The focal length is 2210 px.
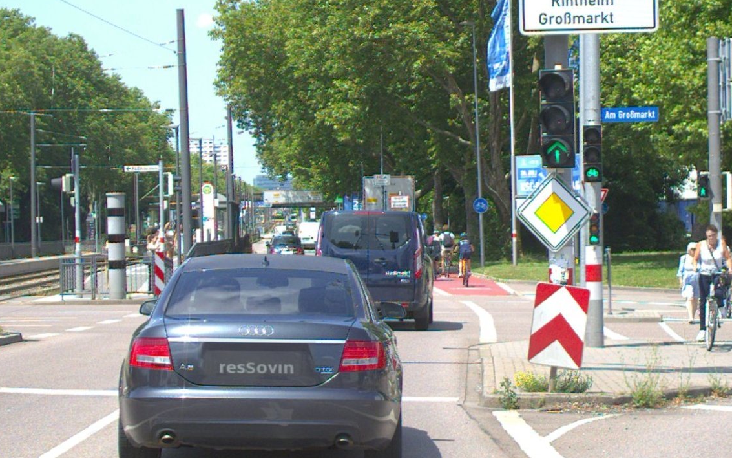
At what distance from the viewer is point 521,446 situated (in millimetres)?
16591

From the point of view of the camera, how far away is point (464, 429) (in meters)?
18.1

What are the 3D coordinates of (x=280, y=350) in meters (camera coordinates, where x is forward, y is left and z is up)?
(13.19, 0.51, -0.72)

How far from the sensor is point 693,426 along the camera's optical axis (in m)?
18.7

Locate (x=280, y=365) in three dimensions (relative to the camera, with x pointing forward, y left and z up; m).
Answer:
(13.33, 0.52, -0.81)

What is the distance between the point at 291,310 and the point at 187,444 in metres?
1.25

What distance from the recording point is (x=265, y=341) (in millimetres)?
13279

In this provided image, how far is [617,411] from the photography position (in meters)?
20.0

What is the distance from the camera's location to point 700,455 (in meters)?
16.2

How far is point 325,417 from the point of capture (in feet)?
43.1

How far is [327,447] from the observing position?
13.3 meters

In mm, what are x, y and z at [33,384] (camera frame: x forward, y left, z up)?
(22119, 3324, -1543)

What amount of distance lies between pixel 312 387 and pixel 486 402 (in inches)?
316

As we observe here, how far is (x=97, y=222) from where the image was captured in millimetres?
54288

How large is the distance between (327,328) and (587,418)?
6904 millimetres
